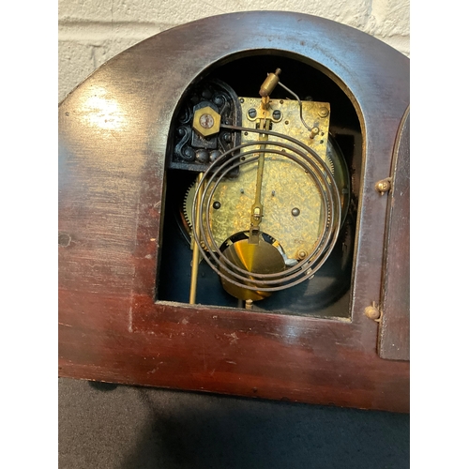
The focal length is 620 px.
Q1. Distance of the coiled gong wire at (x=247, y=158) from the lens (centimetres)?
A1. 38.8

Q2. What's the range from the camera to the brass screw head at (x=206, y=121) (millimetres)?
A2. 372

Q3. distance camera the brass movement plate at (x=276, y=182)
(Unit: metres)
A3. 0.387

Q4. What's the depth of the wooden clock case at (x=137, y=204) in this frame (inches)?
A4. 13.8

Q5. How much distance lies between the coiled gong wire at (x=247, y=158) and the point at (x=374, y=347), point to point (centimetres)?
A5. 13.8

